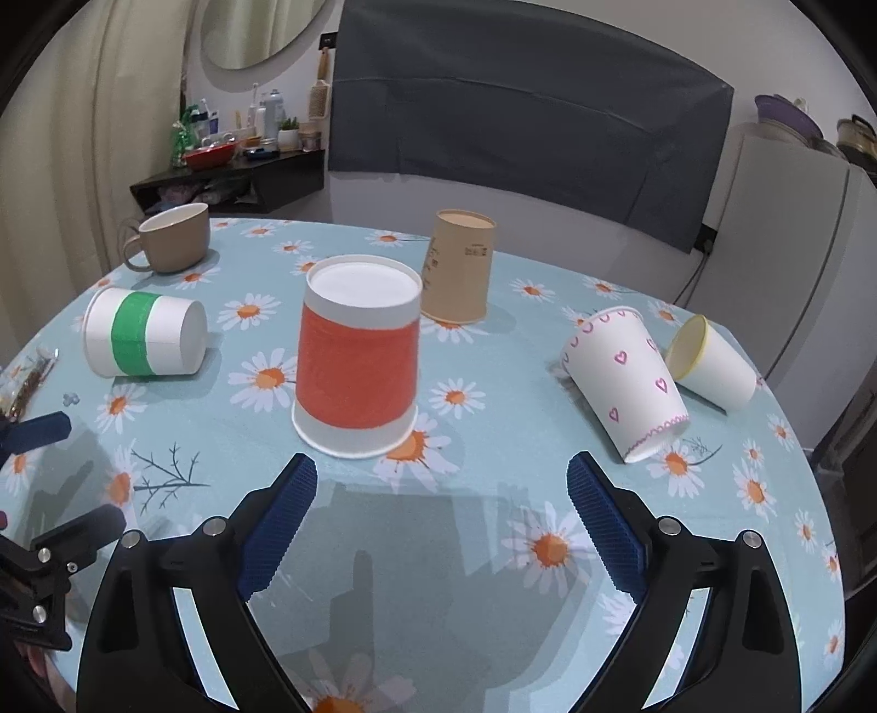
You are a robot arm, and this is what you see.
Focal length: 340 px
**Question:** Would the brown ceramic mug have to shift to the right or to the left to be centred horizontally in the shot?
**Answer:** right

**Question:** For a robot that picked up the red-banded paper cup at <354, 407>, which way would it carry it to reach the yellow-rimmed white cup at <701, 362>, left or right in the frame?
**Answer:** right

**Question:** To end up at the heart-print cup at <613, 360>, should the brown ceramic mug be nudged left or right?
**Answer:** right

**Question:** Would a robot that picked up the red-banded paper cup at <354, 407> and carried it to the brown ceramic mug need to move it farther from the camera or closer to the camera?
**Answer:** farther

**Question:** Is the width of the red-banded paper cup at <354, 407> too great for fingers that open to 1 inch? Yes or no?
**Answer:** yes

